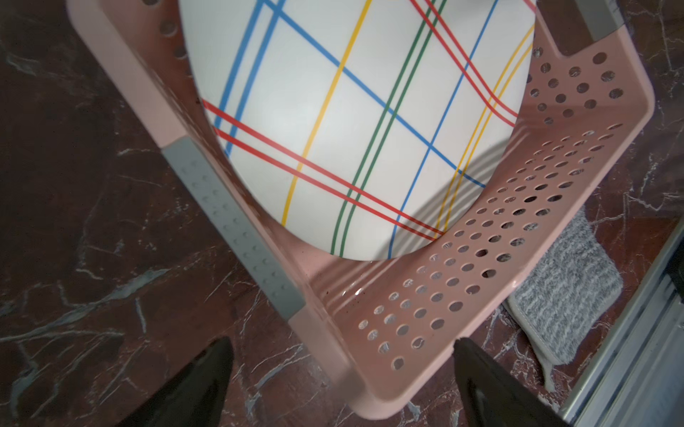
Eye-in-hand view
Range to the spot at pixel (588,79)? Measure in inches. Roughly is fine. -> about 7 inches
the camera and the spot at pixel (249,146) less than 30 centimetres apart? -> yes
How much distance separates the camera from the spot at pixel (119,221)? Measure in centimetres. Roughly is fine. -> about 15 centimetres
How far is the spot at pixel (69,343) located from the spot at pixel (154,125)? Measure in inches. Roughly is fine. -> about 6 inches
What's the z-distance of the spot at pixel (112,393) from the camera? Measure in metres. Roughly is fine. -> about 0.15 metres
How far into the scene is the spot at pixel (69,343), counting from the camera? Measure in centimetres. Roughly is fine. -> about 14 centimetres
